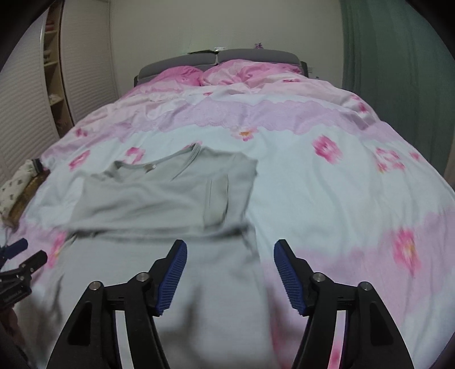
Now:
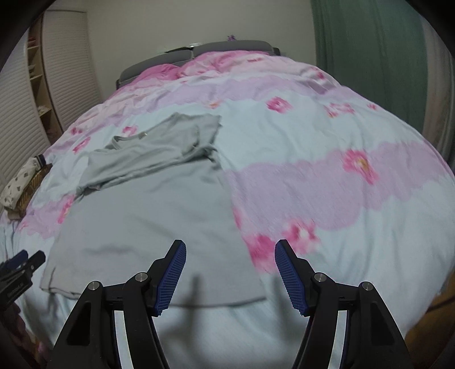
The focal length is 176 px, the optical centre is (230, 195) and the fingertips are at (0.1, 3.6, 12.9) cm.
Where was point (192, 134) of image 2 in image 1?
[218, 190]
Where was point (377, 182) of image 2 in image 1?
[418, 273]
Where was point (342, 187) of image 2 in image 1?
[389, 288]
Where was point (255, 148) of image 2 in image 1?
[302, 223]
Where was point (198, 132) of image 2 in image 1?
[228, 188]
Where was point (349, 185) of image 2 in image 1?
[396, 286]
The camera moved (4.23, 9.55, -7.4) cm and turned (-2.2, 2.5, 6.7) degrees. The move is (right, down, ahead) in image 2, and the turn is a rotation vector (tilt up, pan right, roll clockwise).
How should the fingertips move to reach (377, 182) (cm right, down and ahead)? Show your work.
Same point in image 1: (418, 273)
Lens distortion: too large to triangulate
Depth ≈ 20.1 cm
Right of the camera ≈ 22.9 cm
Down from the camera ≈ -2.0 cm
From the fingertips = (right, down, depth) - fingertips = (22.9, -2.0, 20.1) - (0.1, 3.6, 12.9) = (22.8, -5.6, 7.2) cm
Would closing now pinch that exact spot? no
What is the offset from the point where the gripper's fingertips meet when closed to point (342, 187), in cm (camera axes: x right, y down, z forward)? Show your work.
Same point in image 1: (389, 288)
Lens distortion: too large to triangulate
Depth ≈ 20.4 cm
Right of the camera ≈ 15.3 cm
Down from the camera ≈ -1.1 cm
From the fingertips = (right, down, depth) - fingertips = (15.3, -1.1, 20.4) - (0.1, 3.6, 12.9) = (15.2, -4.7, 7.5) cm
Would closing now pinch that exact spot? no
